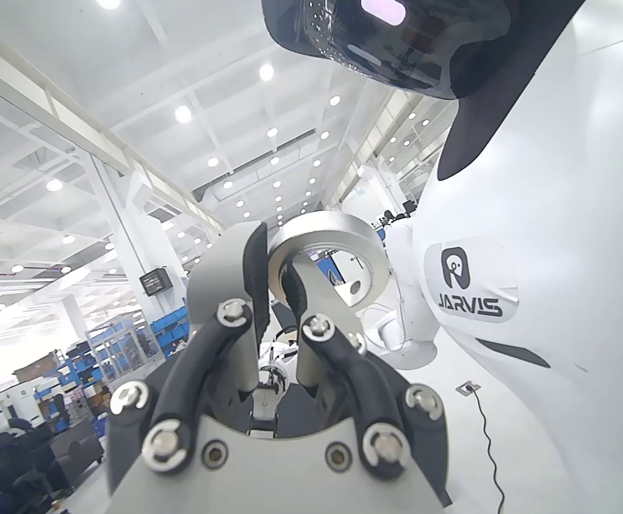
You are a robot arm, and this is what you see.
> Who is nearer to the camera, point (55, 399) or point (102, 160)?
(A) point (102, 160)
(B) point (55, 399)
B
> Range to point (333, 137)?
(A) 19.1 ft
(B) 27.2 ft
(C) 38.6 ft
B
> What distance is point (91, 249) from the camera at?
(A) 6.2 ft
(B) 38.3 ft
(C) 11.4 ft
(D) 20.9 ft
D
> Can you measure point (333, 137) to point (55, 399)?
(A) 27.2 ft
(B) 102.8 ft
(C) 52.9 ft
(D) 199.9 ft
A
